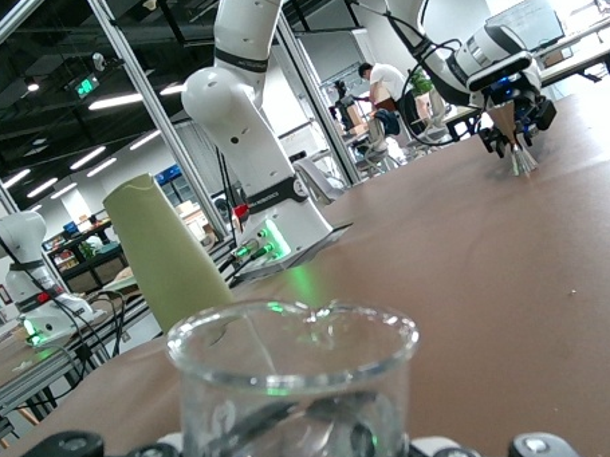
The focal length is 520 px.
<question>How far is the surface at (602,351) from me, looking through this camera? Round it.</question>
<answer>It's about 31 cm away.</answer>
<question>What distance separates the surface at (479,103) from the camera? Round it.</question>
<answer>The depth is 88 cm.</answer>
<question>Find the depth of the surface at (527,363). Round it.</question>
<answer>I'd say 34 cm.</answer>
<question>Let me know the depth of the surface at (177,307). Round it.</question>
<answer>The depth is 47 cm.</answer>
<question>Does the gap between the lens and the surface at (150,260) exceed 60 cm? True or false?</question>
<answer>false</answer>
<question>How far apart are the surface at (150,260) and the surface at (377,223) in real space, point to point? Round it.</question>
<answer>60 cm or so.</answer>
